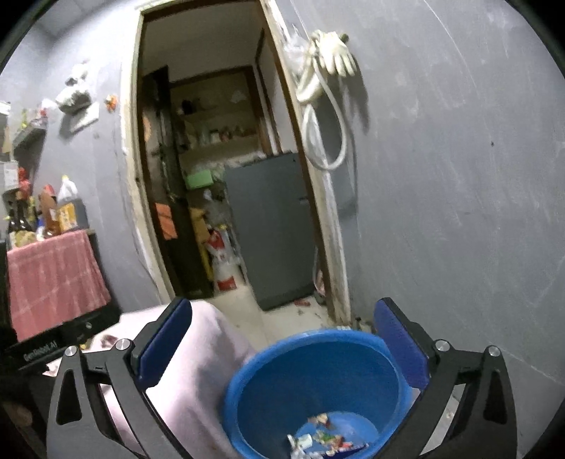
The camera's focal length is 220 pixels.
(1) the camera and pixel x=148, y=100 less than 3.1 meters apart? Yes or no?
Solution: yes
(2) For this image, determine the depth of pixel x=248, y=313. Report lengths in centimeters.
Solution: 129.4 centimeters
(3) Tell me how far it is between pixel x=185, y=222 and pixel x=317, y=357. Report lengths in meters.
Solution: 1.414 meters
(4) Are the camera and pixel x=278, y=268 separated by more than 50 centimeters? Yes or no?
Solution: yes
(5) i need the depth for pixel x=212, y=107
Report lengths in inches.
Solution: 70.8 inches
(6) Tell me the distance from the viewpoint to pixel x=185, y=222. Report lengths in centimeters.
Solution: 149.9 centimeters
